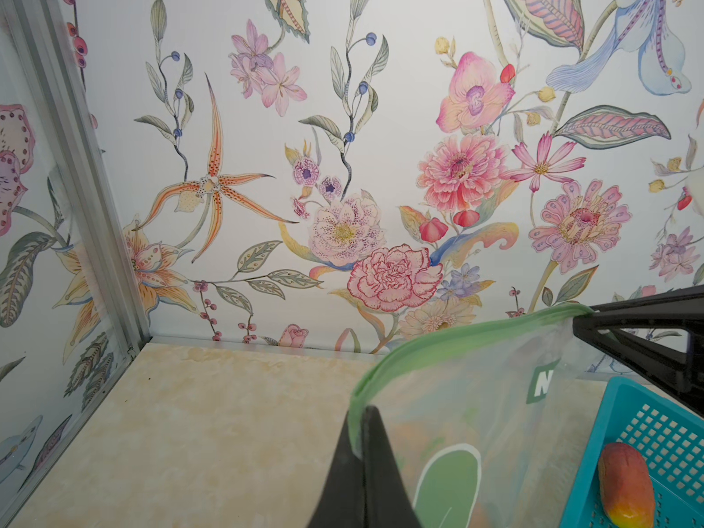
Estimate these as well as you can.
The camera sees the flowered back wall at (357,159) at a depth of 16 in.
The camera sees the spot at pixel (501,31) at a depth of 13 in.
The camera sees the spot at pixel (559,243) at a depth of 18 in.
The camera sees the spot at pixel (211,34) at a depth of 13 in.
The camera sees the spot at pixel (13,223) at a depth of 14 in.
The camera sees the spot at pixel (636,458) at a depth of 16 in.
